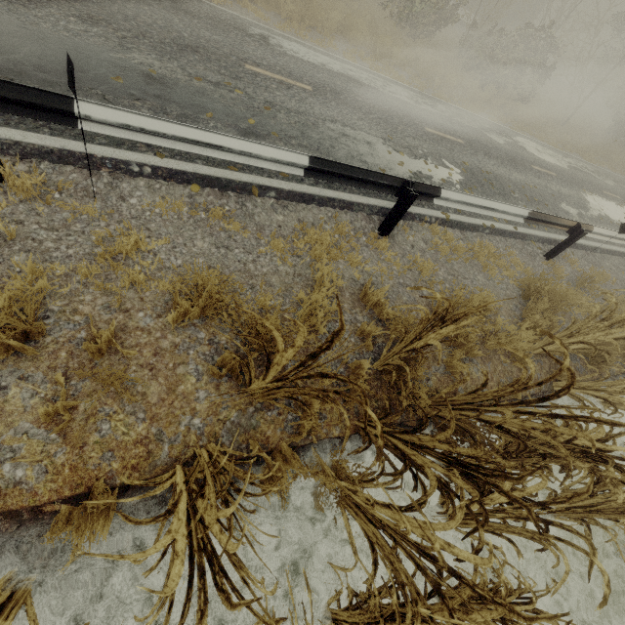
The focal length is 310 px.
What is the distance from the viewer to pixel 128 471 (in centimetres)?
247

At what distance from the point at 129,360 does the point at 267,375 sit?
131 cm

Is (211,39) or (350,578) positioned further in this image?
(211,39)

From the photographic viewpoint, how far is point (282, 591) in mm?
2707

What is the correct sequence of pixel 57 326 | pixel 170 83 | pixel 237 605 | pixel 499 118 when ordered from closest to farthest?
pixel 237 605, pixel 57 326, pixel 170 83, pixel 499 118

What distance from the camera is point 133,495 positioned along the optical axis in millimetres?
2477

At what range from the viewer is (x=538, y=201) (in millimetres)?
9164

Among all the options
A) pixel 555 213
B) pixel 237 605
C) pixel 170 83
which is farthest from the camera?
pixel 555 213

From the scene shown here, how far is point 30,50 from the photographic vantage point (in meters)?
4.21

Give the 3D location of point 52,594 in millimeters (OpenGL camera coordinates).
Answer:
(-1807, -1956, -2170)

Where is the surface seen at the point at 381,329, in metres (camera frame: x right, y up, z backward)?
(0.84, -0.21, -3.82)

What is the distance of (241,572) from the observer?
5.20 feet

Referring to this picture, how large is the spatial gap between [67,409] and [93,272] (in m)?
1.26

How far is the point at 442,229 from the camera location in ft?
20.8

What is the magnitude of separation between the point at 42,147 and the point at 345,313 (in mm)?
4000

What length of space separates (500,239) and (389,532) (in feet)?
22.5

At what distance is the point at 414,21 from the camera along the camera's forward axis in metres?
16.5

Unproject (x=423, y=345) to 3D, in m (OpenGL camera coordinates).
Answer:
(1.15, -0.34, -3.24)

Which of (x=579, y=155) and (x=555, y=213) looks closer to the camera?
(x=555, y=213)

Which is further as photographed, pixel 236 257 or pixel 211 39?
pixel 211 39

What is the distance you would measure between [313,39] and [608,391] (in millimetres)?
12661

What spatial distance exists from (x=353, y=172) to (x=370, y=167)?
2.04 metres

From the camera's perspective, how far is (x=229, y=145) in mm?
3734
